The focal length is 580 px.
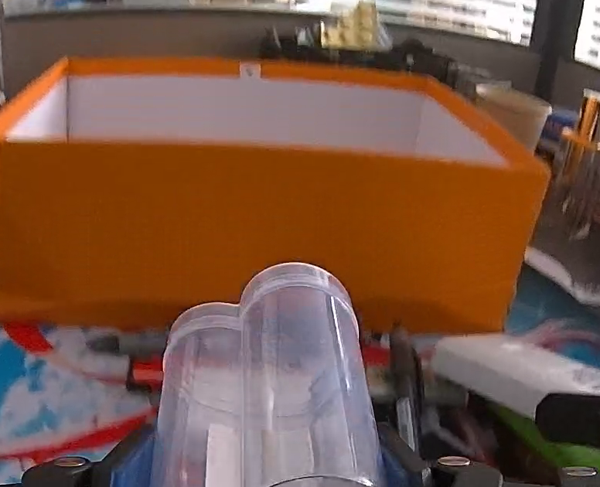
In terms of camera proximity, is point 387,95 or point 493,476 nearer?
point 493,476

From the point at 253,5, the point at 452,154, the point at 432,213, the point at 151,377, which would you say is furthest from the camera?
the point at 253,5

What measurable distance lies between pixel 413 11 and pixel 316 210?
1.546 feet

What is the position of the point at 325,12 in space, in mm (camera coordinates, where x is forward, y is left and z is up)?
(598, -30, 253)

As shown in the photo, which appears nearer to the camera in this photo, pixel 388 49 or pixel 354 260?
pixel 354 260

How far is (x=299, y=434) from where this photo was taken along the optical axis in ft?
0.39

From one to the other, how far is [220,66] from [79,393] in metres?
0.27

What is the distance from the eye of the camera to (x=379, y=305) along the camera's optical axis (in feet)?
0.96

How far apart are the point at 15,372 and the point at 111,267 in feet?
0.23

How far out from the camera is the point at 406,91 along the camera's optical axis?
0.44m

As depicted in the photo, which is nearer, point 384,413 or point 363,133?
point 384,413

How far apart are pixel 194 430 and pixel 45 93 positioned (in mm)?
301

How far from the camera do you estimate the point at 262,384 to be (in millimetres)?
132

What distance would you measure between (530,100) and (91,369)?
47.5 centimetres

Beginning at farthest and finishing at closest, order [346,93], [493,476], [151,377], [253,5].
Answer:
[253,5] → [346,93] → [151,377] → [493,476]

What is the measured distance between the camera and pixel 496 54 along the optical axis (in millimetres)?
693

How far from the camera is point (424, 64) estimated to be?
595 millimetres

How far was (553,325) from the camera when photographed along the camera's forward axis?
338 mm

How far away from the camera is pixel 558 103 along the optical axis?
0.72m

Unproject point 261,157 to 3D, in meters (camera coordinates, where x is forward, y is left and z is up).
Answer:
(0.248, 0.016, 0.037)

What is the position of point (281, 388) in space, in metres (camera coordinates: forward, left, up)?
(0.130, 0.004, -0.033)

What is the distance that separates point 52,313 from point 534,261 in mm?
336

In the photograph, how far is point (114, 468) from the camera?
9.9 cm
